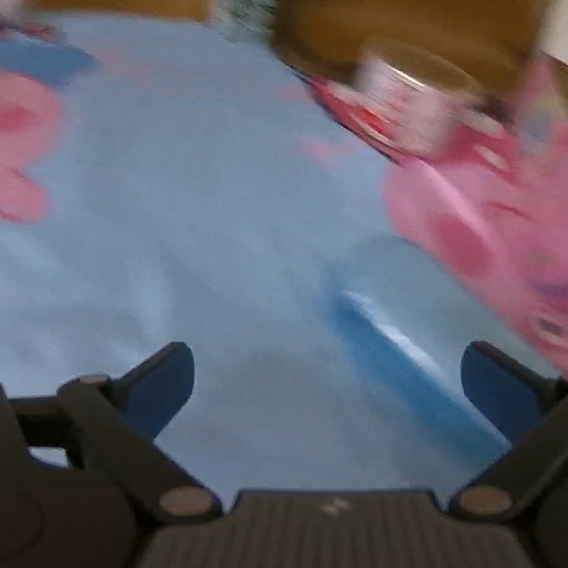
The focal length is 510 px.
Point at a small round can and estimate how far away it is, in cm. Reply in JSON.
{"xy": [415, 95], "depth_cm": 33.5}
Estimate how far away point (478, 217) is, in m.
0.32
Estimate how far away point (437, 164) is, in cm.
35.4
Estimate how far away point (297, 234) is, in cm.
25.7
